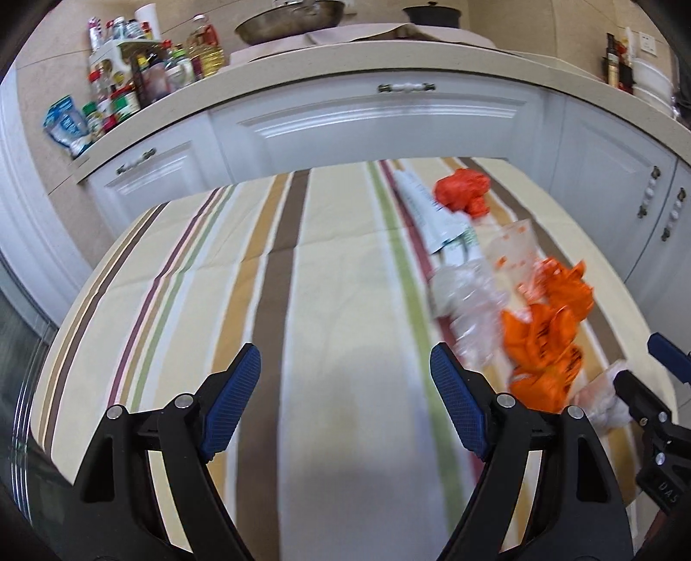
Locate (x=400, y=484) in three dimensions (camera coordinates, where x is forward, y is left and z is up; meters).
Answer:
(0.117, -0.030, -0.118)

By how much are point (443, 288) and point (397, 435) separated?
0.338ft

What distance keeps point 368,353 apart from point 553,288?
0.520ft

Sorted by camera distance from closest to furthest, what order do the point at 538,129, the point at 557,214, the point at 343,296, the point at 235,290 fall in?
the point at 343,296 → the point at 235,290 → the point at 557,214 → the point at 538,129

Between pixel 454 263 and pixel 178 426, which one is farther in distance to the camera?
pixel 454 263

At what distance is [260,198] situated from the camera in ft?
1.255

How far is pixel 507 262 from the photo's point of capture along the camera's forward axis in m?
0.207

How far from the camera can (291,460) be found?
134 millimetres

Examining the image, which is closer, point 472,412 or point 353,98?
point 472,412

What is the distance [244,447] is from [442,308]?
165 mm

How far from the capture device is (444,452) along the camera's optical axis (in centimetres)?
12.6

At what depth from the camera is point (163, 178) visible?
464 millimetres

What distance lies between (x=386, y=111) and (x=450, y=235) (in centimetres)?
38.0

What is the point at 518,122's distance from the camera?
487 mm

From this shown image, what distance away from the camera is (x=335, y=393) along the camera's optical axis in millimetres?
165

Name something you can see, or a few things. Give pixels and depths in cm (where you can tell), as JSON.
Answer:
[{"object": "striped tablecloth", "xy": [302, 259], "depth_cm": 26.4}, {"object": "counter stand spice bottles", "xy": [130, 86]}, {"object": "white printed pack", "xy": [432, 216], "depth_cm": 24.9}, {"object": "red bag", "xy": [462, 192], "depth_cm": 25.4}]

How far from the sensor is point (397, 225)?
28.3 centimetres

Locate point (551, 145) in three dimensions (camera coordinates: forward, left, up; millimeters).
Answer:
(495, -555, 363)
